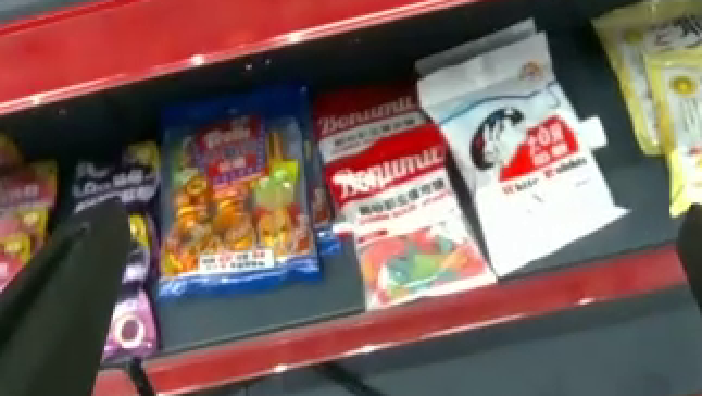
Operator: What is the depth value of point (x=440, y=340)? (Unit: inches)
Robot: 41.1 inches
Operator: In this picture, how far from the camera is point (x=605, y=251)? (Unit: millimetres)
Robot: 666 millimetres
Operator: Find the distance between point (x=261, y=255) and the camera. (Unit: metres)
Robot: 0.688 metres
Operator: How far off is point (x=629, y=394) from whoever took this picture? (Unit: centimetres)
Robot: 97.5 centimetres
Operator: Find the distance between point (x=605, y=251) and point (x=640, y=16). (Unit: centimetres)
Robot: 28.2 centimetres
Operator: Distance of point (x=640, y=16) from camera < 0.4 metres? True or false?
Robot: False
